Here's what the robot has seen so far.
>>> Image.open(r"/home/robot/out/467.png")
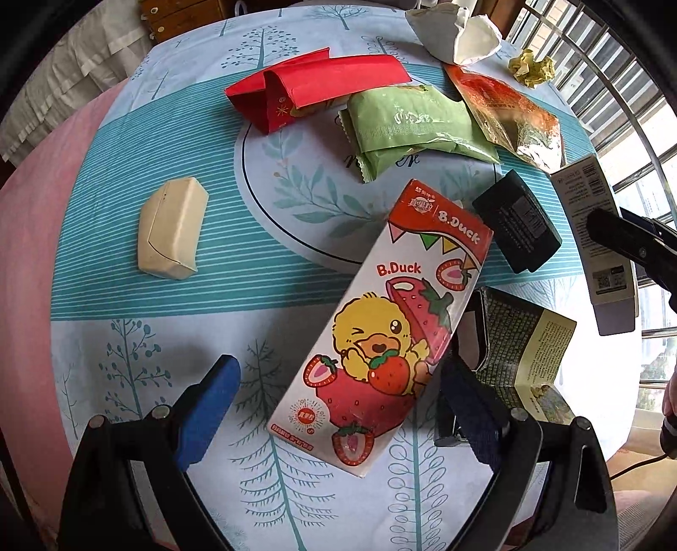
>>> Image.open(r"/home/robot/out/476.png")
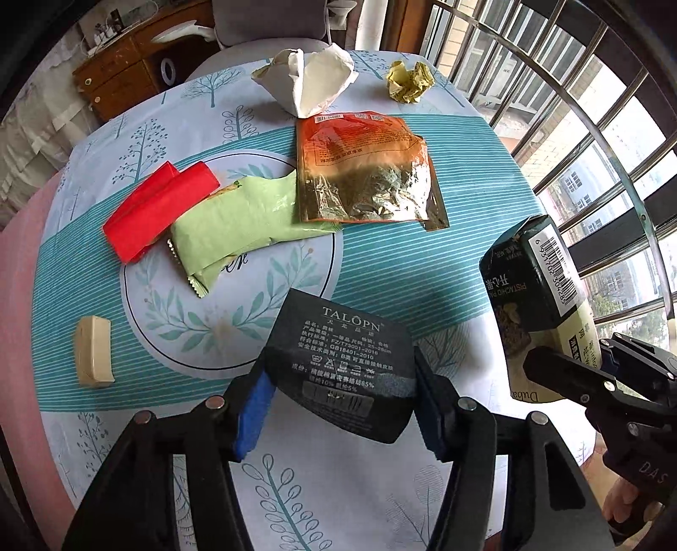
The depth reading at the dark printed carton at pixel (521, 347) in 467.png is 12.1 centimetres.
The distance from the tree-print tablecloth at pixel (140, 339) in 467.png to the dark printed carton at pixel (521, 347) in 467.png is 24.1 centimetres.
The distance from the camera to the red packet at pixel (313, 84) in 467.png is 11.0 centimetres.
